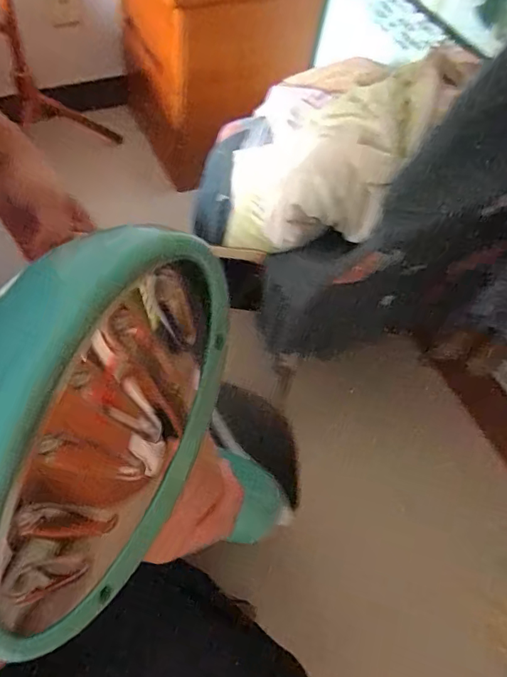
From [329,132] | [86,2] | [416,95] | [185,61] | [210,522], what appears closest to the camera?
[210,522]

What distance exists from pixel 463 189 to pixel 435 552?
737 millimetres

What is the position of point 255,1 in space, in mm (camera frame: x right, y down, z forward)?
(-17, -718, 1196)

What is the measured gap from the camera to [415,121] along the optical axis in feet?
2.250

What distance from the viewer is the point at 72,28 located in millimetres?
1496

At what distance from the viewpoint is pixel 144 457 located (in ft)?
0.433

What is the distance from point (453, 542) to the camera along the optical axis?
103.6 centimetres

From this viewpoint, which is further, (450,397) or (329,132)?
(450,397)

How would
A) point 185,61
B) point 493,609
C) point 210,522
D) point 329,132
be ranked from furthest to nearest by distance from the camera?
point 185,61
point 493,609
point 329,132
point 210,522

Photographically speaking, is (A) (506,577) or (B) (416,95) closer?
(B) (416,95)

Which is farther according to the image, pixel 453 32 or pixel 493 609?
pixel 453 32

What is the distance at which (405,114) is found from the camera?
69.4 centimetres

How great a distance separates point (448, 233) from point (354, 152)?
0.162 meters

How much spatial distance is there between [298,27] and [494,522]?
116.0cm

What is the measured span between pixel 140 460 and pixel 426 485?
3.695 ft

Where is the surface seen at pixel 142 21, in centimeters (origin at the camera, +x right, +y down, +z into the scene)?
(-29.2, -74.7, 127.2)

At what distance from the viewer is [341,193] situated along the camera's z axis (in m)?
0.704

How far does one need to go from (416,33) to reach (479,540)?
1040 millimetres

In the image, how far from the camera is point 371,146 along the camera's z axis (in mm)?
703

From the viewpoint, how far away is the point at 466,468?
3.780 feet

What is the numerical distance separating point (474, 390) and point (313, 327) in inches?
20.66

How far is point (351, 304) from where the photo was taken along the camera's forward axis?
818mm

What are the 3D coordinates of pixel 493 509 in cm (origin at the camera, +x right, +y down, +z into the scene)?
(49.4, 38.1, 108.2)
